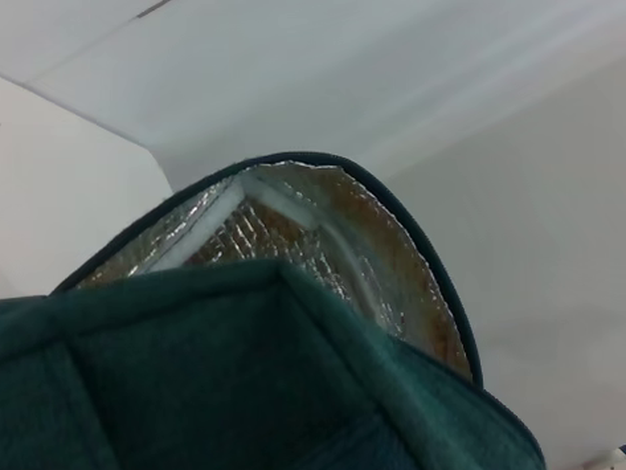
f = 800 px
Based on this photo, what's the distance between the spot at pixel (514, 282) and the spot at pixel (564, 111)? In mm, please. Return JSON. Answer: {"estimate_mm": 301}
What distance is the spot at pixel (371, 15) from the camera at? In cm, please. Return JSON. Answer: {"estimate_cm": 73.7}
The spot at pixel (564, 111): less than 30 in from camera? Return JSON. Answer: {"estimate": false}
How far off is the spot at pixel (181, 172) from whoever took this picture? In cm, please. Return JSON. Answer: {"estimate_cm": 93.0}
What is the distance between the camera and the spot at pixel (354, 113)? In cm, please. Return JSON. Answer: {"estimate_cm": 100.0}
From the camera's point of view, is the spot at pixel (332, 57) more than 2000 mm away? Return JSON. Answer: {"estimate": false}
